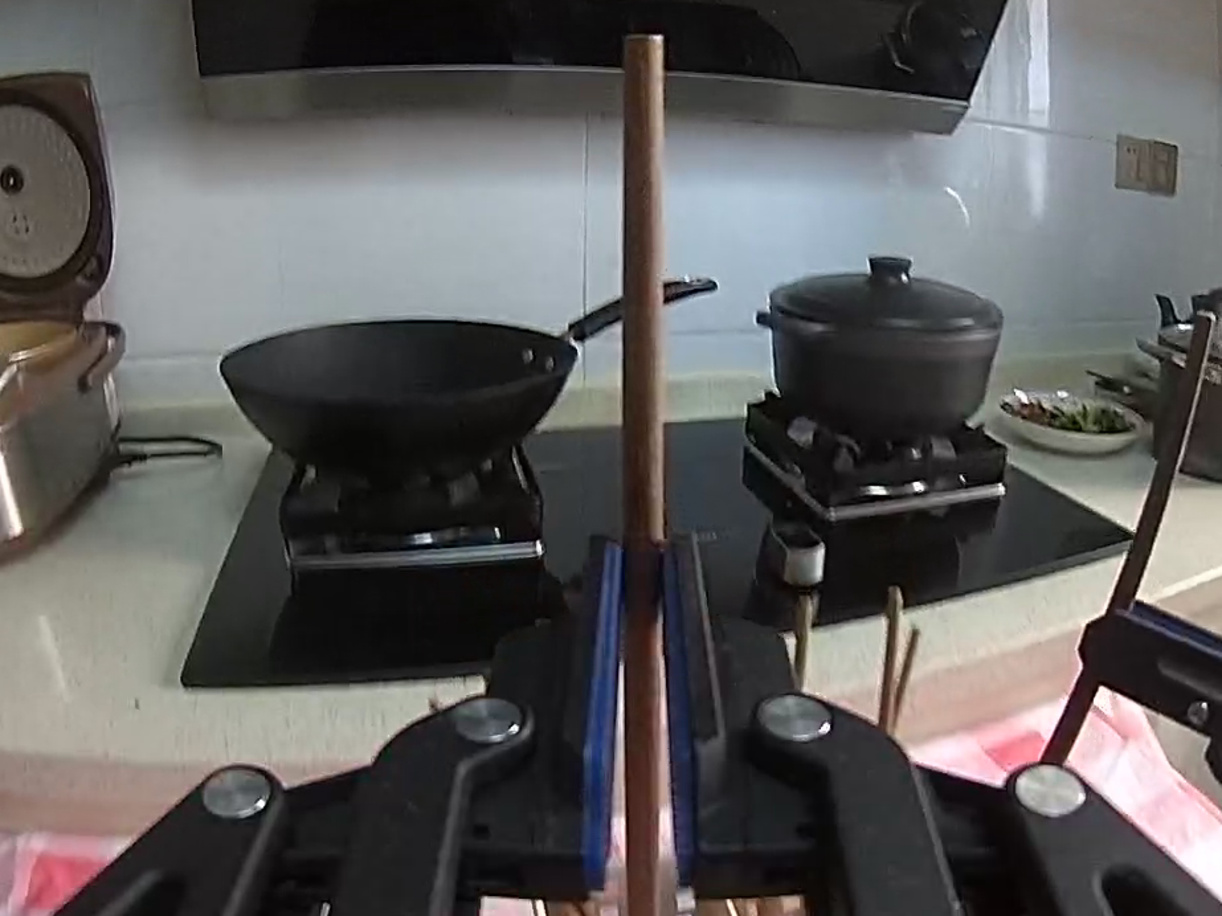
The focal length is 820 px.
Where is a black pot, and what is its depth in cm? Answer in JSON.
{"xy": [878, 354], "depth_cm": 69.3}
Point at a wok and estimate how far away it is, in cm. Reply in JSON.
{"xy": [377, 401], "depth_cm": 54.1}
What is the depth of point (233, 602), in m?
0.533
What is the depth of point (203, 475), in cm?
76.6
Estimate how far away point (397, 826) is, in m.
0.064
